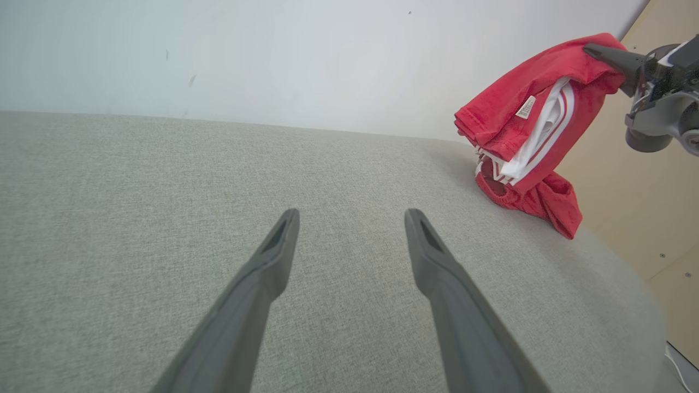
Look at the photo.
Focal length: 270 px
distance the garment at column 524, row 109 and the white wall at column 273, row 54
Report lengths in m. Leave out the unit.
0.388
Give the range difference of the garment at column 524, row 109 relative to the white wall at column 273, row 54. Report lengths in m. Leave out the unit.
-0.124
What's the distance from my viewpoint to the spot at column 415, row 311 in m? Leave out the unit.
0.201
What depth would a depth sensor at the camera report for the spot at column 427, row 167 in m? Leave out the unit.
0.398
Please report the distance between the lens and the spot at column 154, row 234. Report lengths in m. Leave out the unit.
0.177
